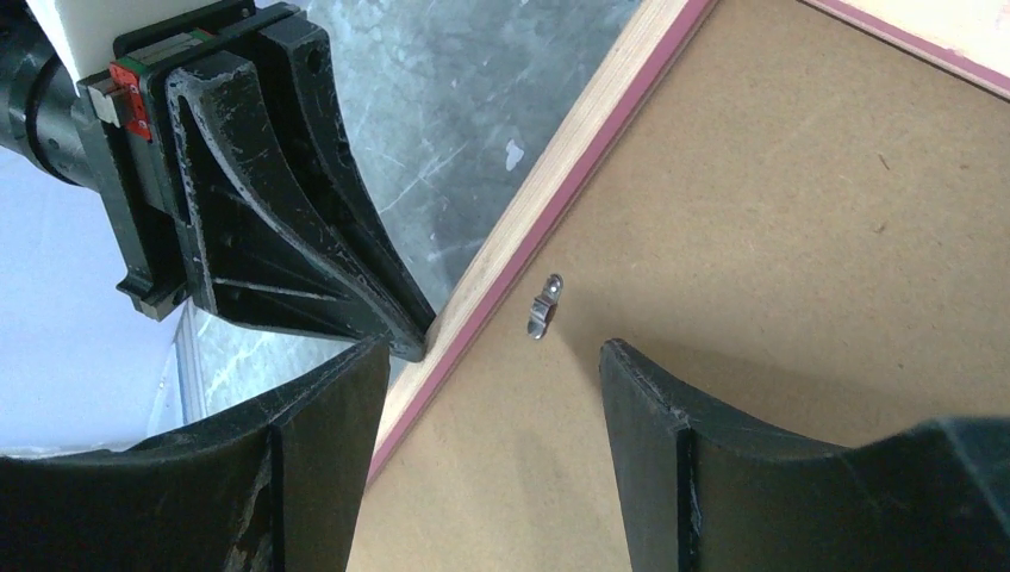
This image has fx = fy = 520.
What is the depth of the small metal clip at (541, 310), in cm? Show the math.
Real size ≈ 2.3 cm
Edge pixels: (532, 338), (555, 274)
Size in the image = √((555 - 532)² + (338 - 274)²) = 68 px
Distance from the camera = focal length · real size / size in the image = 520 · 2.3 / 68 = 17.6 cm
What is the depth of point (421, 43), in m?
0.28
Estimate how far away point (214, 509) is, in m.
0.06
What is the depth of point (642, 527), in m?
0.10
